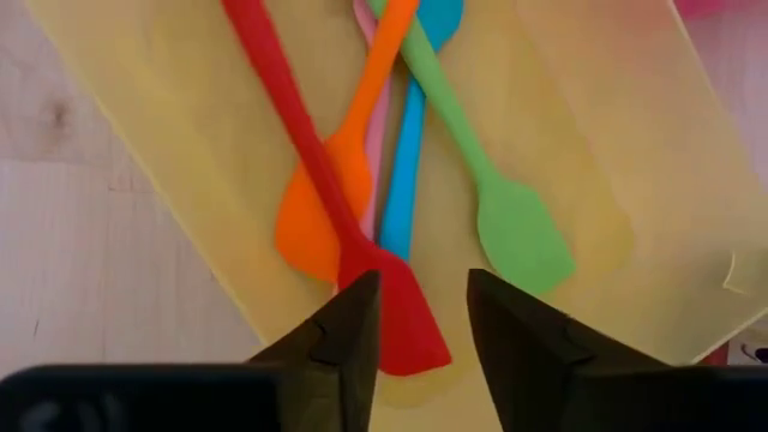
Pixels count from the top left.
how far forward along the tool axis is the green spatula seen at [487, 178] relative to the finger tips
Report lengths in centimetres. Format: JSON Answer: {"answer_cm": 9.5}
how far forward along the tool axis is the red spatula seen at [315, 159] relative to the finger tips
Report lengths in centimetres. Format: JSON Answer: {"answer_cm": 7.8}
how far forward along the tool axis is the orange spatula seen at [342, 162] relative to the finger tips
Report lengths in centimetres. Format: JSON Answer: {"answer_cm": 7.8}
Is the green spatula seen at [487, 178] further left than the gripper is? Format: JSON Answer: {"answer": false}
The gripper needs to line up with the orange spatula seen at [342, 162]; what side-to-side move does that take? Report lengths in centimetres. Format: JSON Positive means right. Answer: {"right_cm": -3.0}
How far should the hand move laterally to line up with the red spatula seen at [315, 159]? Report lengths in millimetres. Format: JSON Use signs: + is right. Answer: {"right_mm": -43}
